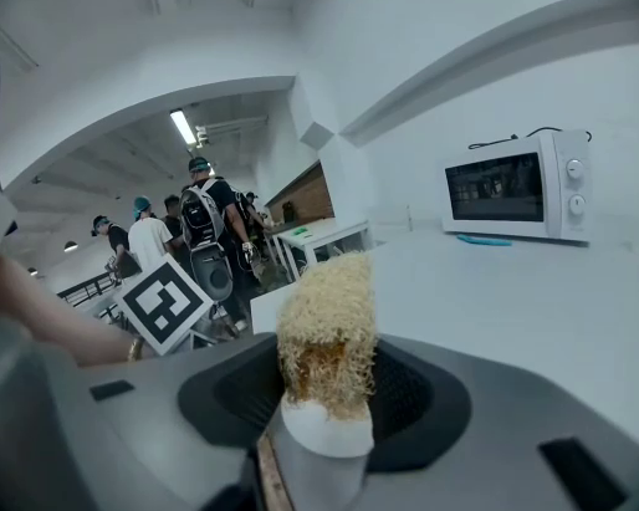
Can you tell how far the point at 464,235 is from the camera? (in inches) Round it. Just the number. 19
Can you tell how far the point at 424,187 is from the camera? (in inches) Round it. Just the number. 40
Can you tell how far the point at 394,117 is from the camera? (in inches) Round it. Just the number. 39
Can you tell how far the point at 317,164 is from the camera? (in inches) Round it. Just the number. 83
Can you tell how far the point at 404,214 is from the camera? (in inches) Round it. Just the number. 36
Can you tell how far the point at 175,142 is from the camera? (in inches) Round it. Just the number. 130
